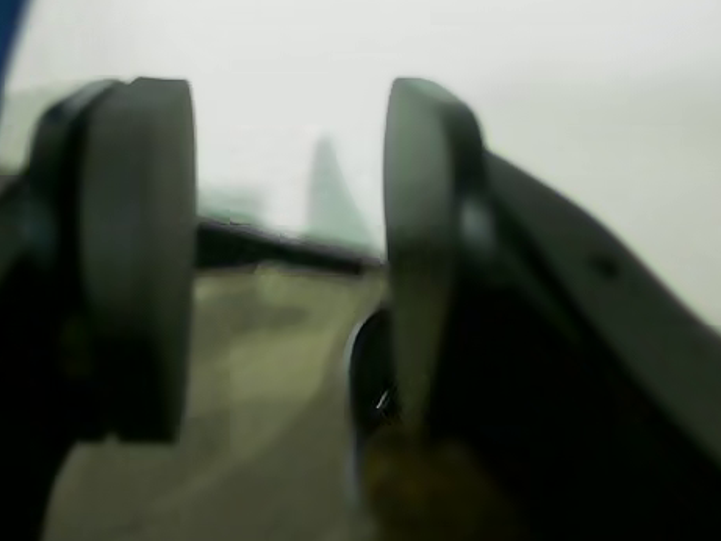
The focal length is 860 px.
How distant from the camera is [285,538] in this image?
0.96 meters

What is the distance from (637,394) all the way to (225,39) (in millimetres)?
136

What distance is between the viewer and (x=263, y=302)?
2.821 ft

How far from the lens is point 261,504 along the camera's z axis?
3.073 ft

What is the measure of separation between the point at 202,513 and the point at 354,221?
791 mm

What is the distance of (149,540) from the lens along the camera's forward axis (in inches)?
36.42

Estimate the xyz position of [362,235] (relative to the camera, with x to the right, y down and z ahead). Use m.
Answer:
(0.000, -0.009, 0.203)

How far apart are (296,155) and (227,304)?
0.67 m

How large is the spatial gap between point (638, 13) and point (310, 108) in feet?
0.26

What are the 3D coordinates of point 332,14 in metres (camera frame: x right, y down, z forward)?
(-0.006, -0.055, 0.181)

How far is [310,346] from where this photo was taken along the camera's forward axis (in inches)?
34.87

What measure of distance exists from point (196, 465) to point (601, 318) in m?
0.88

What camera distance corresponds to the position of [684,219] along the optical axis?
0.22 m

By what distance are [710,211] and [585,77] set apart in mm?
51

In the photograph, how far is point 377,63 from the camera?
0.614 ft

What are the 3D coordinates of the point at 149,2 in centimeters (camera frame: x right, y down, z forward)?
(-4.4, -5.6, 17.3)

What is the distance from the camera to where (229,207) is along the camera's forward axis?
19.3cm

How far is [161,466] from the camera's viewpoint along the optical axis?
899 millimetres
